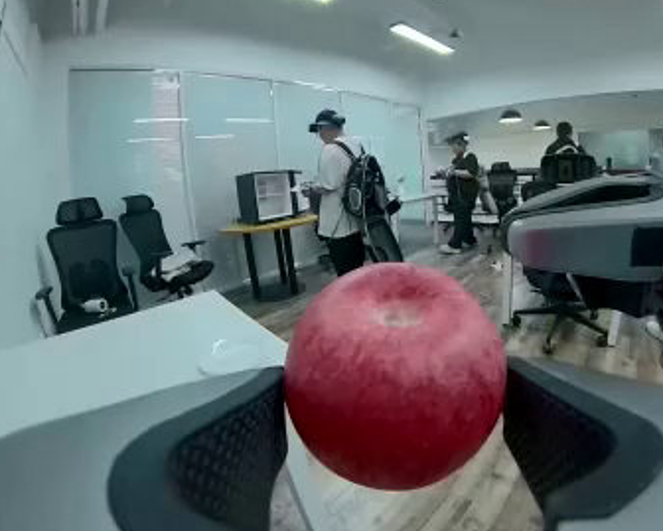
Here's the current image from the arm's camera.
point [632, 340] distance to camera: 1.32 m
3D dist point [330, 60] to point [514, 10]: 2.94 m
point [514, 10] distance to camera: 2.91 m
